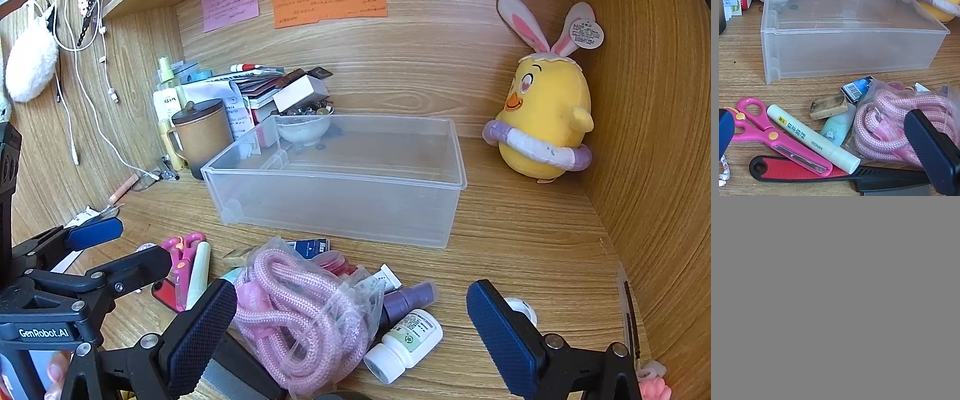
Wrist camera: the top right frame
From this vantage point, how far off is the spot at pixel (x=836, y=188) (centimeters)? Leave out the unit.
17.5
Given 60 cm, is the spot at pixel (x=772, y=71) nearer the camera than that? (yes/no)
Yes.
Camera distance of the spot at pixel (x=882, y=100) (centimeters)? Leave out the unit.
19.1
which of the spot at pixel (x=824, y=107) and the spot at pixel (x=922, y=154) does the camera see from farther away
spot at pixel (x=824, y=107)
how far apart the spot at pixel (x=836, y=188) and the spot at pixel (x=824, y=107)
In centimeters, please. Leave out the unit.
8.4
